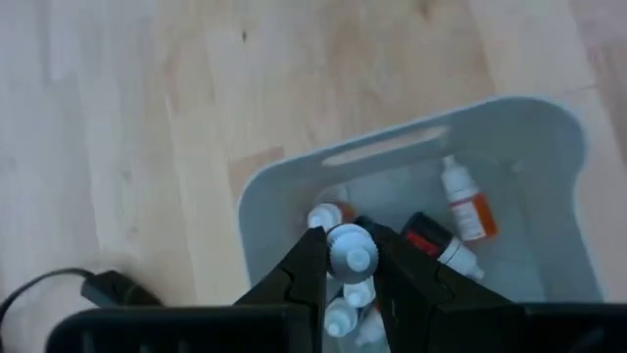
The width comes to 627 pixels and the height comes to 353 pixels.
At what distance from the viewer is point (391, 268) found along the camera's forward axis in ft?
0.261

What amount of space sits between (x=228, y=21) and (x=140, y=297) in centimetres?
23.0

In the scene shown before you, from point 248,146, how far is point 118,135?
135mm

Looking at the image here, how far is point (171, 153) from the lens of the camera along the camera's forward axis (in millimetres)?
262

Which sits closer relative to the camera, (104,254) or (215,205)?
(215,205)

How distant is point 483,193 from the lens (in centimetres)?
18.0

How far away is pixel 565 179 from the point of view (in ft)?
0.428

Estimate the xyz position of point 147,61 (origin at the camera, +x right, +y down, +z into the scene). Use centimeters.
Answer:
(-15.0, -10.6, 28.1)

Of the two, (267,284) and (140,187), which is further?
(140,187)

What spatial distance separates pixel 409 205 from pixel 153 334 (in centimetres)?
17.7

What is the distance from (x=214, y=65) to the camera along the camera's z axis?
25.7cm

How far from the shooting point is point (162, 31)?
0.913ft

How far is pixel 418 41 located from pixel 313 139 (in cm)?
9.4

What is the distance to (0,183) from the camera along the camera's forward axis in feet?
1.080

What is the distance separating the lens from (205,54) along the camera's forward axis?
0.261 meters

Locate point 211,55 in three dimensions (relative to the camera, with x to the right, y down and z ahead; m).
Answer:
(-0.086, -0.102, 0.259)

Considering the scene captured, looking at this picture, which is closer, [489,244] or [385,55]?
[489,244]

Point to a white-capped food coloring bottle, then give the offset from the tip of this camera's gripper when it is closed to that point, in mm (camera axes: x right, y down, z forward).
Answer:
(352, 254), offset (0, 1, -22)
